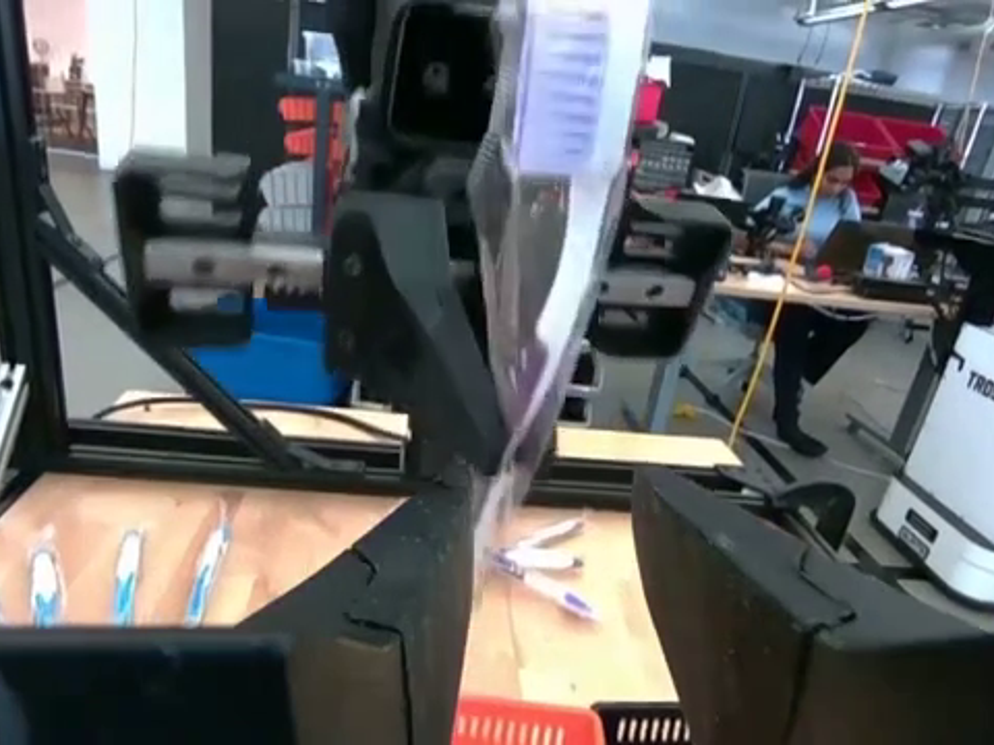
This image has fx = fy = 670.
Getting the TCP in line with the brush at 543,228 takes 0 mm to the left and 38 mm up.
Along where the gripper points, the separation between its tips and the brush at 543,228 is 24 mm.
